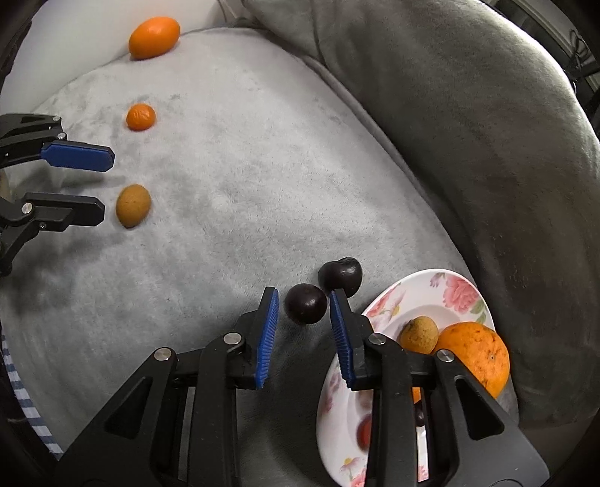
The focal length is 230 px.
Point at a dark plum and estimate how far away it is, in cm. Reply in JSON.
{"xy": [305, 303], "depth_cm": 12.4}
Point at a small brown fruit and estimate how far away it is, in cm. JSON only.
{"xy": [134, 200], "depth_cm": 11.5}
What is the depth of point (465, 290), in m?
0.147
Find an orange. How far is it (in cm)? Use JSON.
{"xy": [478, 345], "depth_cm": 10.5}
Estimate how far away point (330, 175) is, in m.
0.181
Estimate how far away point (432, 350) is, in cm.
12.8
